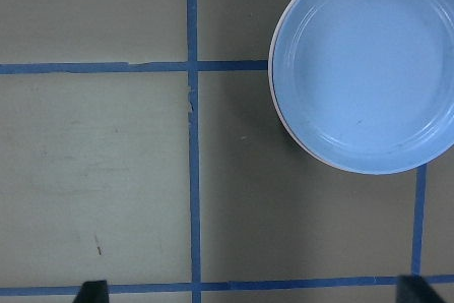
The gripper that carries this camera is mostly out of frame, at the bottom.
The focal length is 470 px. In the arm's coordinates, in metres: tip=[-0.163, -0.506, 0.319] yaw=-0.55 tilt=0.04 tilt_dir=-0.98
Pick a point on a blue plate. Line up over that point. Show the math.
Blue plate: pixel (380, 52)
Where the gripper would land: (216, 134)
Error right in the picture: about 0.165 m
Error up in the picture: about 0.080 m
Picture right, in the arm's axes = (cos(yaw), sin(yaw)) = (cos(-0.55), sin(-0.55)) = (0.853, -0.523)
Picture up, in the arm's axes = (-sin(yaw), cos(yaw)) = (0.523, 0.853)
Move = error right * picture right + error up * picture up = 0.165 * (0.853, -0.523) + 0.080 * (0.523, 0.853) = (0.183, -0.018) m
New position = tip + move = (-0.163, -0.506) + (0.183, -0.018) = (0.020, -0.524) m
Distance to move = sqrt(0.183^2 + (-0.018)^2) = 0.184 m
Lined up before moving (within 0.02 m)? 0.184 >= 0.02, so no
